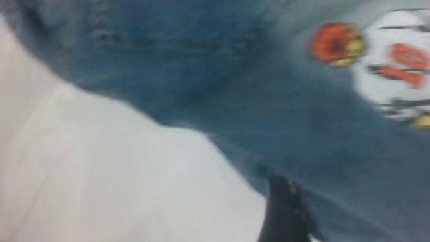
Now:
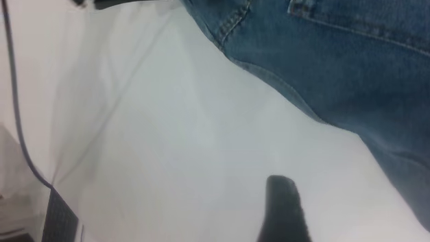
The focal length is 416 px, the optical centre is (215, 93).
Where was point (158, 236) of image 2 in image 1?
out of view
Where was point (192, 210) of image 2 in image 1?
[93, 226]
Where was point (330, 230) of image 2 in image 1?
[197, 213]
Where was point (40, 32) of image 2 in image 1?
out of view
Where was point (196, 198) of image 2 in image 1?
[94, 214]
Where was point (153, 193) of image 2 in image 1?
[60, 219]
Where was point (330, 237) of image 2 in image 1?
[199, 219]
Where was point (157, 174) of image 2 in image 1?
[59, 201]
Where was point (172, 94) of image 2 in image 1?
[55, 124]
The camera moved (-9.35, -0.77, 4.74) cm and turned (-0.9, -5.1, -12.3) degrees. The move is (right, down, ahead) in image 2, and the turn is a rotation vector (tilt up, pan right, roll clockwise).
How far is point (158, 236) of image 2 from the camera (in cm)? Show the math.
In image 1: out of view, so can't triangulate
Depth by eye ~ 44.6 cm
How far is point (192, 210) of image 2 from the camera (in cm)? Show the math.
In image 1: (93, 226)
Lens distortion: small
Without the rotation = (93, 226) rotated by (0.9, 5.1, 12.3) degrees = (109, 191)
Shift in x = 109 - 192 = -83 px
Pixels from centre = 109 - 215 = -106 px
Depth = (focal length * move right - pixels from centre * move ahead) / shift = (416 * (-9.35) - (-106) * 4.74) / (-83) = (-3889.6 - (-502.44)) / (-83) = -3387.16 / (-83) = 40.8 cm
